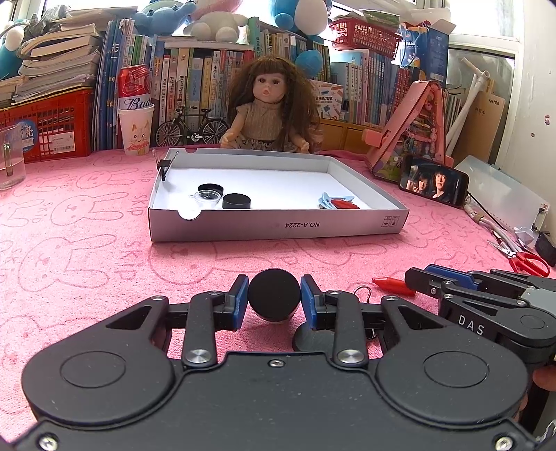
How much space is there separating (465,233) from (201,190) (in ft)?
1.412

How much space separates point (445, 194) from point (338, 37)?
0.553 meters

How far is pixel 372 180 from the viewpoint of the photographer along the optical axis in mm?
531

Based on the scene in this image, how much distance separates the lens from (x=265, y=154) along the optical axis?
0.454 m

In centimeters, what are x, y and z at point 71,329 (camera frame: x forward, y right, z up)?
(12.3, -13.9, -7.5)

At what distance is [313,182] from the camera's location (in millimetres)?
440

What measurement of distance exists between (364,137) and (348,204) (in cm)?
28.0

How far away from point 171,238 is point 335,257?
161 millimetres

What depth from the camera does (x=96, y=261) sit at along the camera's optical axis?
18.8cm

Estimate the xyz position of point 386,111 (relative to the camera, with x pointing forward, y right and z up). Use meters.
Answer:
(0.724, 0.352, 0.342)

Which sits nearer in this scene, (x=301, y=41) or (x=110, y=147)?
(x=110, y=147)

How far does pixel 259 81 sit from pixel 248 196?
0.906ft

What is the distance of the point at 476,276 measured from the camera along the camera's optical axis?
0.558 ft

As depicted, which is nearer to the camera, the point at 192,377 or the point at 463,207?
the point at 192,377

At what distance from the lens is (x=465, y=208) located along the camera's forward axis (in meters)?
0.460

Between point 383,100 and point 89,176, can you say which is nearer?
point 89,176

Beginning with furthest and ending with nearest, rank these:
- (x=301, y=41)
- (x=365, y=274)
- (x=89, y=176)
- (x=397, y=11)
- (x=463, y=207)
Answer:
(x=397, y=11) > (x=301, y=41) > (x=463, y=207) > (x=89, y=176) > (x=365, y=274)

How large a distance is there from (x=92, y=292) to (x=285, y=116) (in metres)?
0.468

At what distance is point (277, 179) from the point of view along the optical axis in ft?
1.389

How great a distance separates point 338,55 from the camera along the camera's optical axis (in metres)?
0.644

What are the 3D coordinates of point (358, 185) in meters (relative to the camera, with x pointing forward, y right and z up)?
(0.415, 0.136, 0.056)

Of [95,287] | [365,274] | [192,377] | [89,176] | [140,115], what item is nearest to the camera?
[192,377]

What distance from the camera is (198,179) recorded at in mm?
378
